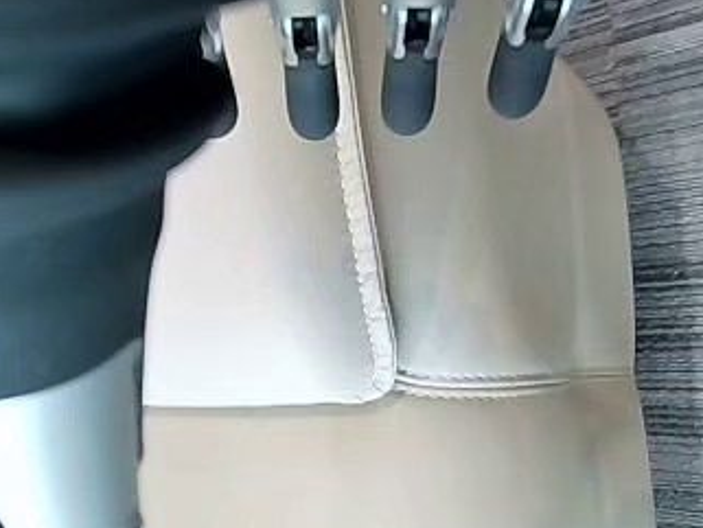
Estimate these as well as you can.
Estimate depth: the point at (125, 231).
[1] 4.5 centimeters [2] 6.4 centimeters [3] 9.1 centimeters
2
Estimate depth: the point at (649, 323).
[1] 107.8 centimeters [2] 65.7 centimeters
2
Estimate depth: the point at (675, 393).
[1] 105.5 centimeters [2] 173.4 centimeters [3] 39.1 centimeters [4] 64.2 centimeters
4
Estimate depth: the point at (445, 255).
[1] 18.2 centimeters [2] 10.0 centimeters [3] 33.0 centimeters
3
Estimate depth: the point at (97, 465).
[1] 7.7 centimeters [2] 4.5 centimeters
1
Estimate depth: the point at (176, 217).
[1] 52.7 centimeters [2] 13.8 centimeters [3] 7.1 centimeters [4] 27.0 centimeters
4
